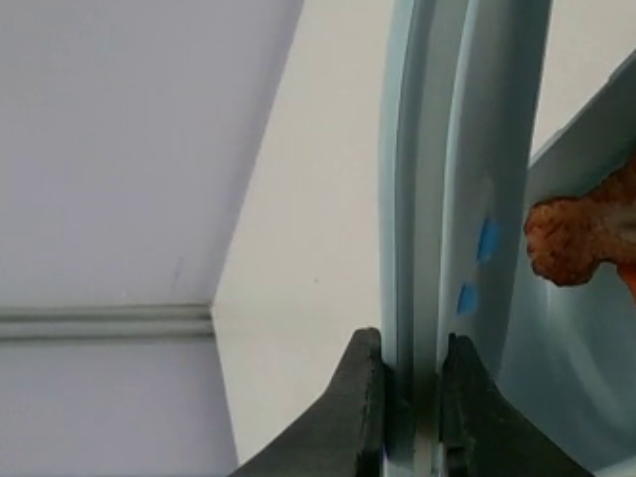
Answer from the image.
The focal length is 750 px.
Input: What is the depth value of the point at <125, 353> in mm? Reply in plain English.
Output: About 814 mm.
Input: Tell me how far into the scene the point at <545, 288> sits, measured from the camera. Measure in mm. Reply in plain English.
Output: 281 mm from the camera.
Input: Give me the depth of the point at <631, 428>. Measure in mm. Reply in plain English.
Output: That's 237 mm.
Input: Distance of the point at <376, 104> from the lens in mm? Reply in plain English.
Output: 454 mm from the camera.
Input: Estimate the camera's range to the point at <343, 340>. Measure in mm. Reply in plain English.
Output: Somewhere near 487 mm.
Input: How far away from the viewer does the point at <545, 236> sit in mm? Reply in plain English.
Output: 249 mm or so.
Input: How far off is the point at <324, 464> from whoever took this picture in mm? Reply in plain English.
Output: Close to 83 mm.
